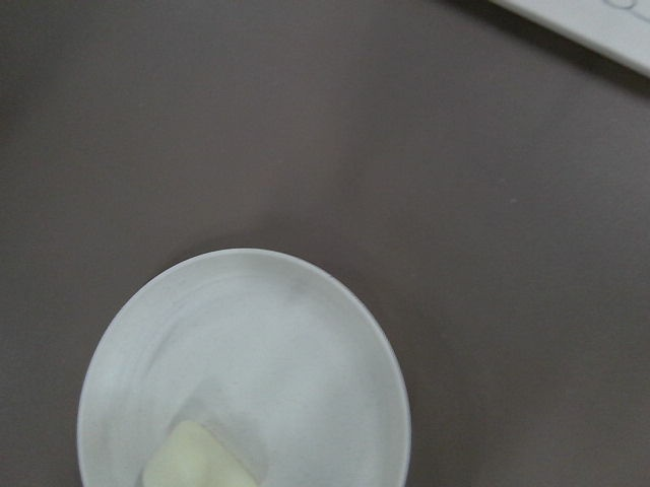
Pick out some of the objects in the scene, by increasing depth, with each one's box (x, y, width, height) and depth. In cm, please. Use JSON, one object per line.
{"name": "pale yellow block", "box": [142, 421, 115, 66], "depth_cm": 28.6}
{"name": "white plate", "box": [77, 250, 333, 237], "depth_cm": 29.0}

